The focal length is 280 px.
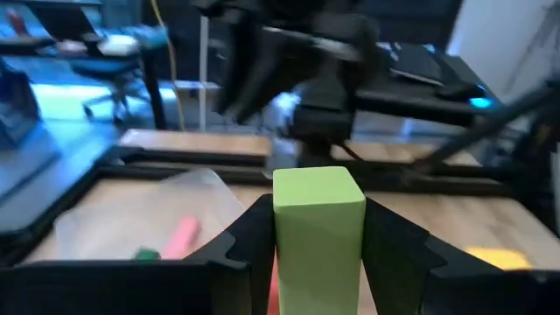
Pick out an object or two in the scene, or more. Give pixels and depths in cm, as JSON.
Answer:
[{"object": "light green block", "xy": [318, 229], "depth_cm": 9.0}]

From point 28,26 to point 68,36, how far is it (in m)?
0.49

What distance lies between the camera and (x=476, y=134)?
0.43 metres

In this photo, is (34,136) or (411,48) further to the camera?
(34,136)

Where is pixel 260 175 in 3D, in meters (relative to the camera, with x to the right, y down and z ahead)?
(-0.038, 0.025, 0.485)

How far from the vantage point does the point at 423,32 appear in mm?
2908

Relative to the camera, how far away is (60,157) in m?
2.17

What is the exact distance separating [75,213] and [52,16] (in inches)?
81.08

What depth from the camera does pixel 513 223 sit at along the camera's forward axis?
0.43 m

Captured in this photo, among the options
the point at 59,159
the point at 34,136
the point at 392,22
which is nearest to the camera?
the point at 59,159

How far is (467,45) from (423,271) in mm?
3257

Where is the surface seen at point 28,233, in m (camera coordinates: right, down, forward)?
(-0.317, 0.090, 0.350)

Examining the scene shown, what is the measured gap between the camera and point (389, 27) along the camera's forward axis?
2.93 meters

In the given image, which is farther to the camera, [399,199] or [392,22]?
[392,22]

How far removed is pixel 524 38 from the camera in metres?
2.44

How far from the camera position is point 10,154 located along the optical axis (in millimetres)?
2184

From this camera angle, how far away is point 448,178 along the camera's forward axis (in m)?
0.50

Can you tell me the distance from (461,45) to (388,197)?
9.421 feet
